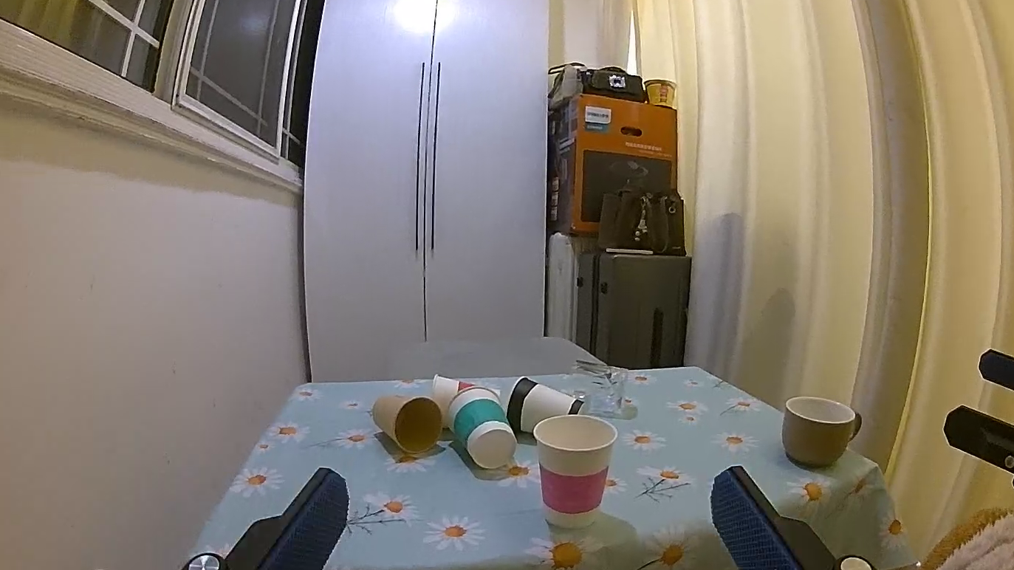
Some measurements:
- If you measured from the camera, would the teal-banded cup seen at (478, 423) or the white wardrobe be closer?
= teal-banded cup
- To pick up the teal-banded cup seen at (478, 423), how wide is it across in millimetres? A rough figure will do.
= 60
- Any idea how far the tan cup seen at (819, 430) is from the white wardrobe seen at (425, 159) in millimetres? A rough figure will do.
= 1672
